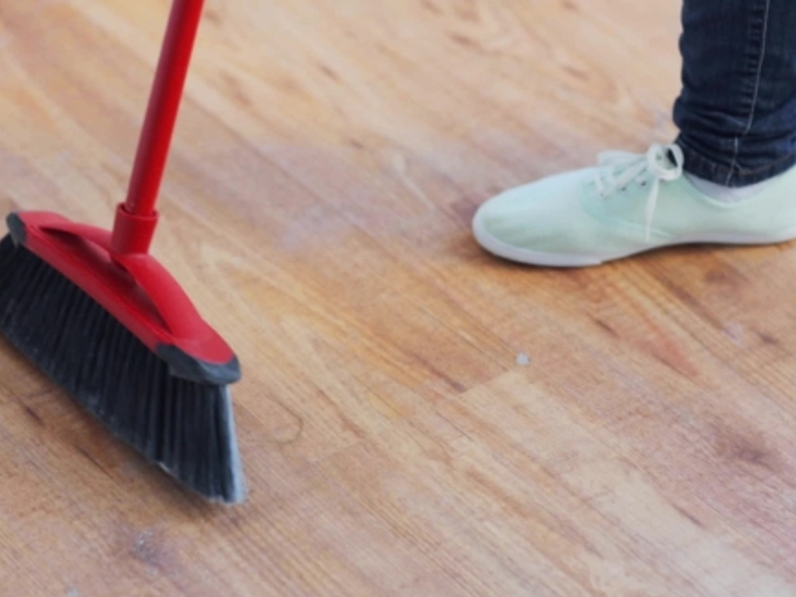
depth at the broom head = 1.34m
camera depth of the shoelace = 1.53m
